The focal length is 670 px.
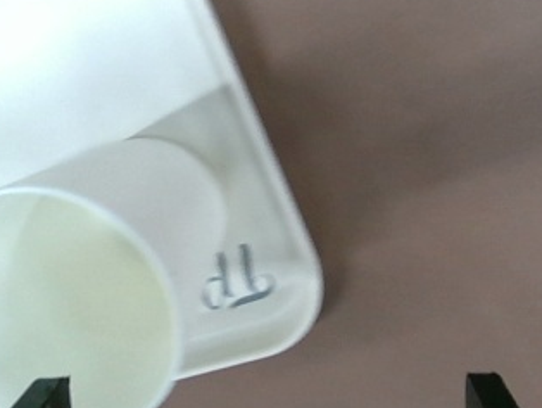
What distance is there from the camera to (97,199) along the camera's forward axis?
0.195 metres

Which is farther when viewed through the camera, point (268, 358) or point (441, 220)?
point (268, 358)

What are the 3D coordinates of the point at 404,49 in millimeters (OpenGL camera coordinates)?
(47, 54, -227)

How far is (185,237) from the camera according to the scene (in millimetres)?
224

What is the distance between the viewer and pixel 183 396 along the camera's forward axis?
0.302m

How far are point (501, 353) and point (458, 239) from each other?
0.170 ft

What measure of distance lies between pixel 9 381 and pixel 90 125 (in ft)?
0.310

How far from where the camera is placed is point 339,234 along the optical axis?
25.8cm

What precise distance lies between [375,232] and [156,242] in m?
0.093

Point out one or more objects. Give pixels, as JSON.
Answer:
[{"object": "cup", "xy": [59, 305]}]

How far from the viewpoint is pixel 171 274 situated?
203 millimetres

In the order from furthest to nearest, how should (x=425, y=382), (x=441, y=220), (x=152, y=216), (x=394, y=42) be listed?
1. (x=425, y=382)
2. (x=441, y=220)
3. (x=394, y=42)
4. (x=152, y=216)

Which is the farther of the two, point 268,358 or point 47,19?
point 268,358

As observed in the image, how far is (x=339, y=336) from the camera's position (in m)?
0.275

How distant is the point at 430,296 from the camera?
0.260 meters

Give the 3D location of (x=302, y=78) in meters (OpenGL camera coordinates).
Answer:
(0.012, 0.045, -0.238)

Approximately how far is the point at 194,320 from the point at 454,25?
15.3cm

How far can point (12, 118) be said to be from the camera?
261 mm
